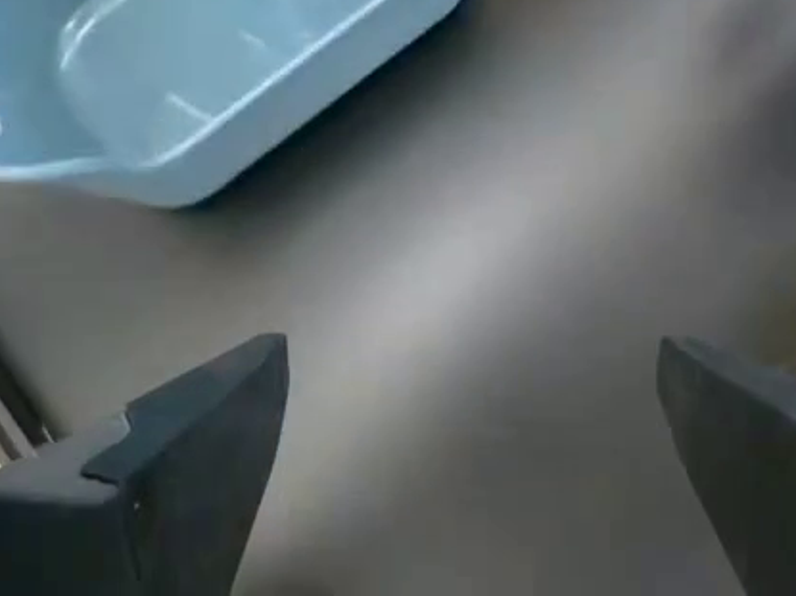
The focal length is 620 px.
Need to know: does aligning with the blue bin seen at <181, 60> require a leftward move of the jaws? (yes/no) Answer: Yes.
Camera-to-blue bin seen at <181, 60> range? Reply in plain English. Answer: 36.5 cm.
To have my jaws aim straight at the blue bin seen at <181, 60>, which way in my camera view: up or down? Reply in plain English. Answer: Should be up.
